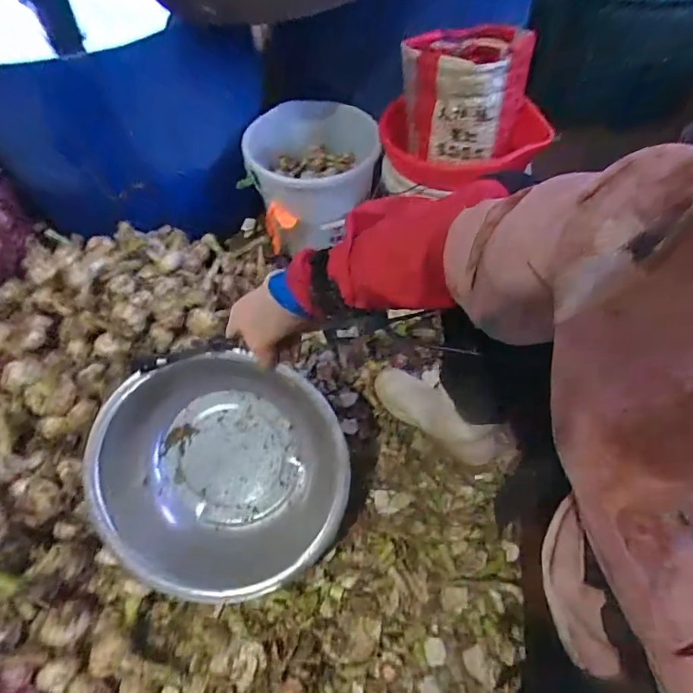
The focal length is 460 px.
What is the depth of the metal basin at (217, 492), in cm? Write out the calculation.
Endpoints: (83, 477), (351, 477)
Physical span ~ 35.8 cm
Apparent span = 351 - 83 = 268 px
Depth = focal length * physical span / apparent span = 460 * 35.8 / 268 = 61.4 cm
